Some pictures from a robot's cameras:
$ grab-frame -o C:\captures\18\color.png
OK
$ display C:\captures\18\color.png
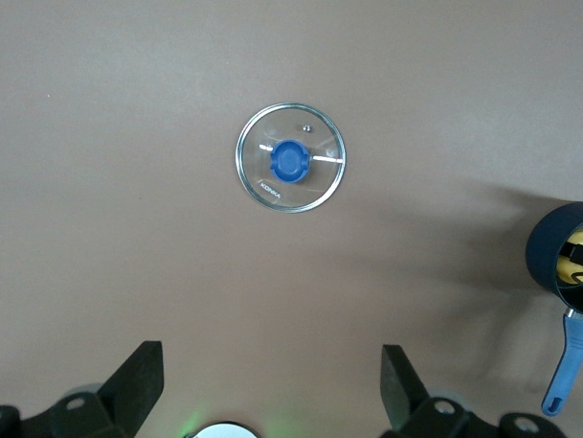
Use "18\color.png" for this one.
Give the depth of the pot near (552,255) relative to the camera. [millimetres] 539 mm
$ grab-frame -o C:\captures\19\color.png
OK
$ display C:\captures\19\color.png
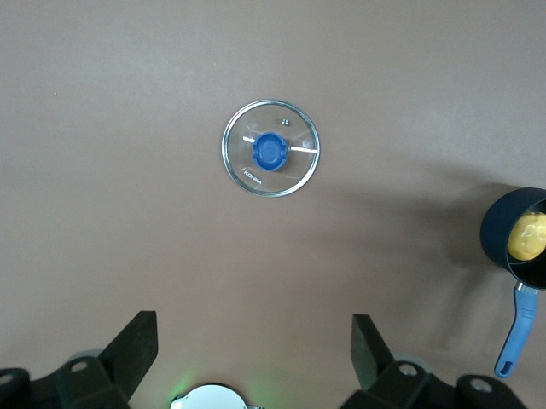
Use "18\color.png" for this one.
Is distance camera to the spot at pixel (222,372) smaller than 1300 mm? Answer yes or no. yes
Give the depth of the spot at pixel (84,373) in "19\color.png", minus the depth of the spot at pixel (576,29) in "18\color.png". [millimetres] -441 mm
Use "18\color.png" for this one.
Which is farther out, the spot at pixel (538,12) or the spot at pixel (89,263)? the spot at pixel (89,263)
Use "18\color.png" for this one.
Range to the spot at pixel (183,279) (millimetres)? 640 mm
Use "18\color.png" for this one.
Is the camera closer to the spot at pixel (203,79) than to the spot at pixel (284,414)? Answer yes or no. yes
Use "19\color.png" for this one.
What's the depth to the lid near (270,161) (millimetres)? 535 mm
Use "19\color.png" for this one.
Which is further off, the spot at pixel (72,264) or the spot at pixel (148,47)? the spot at pixel (72,264)
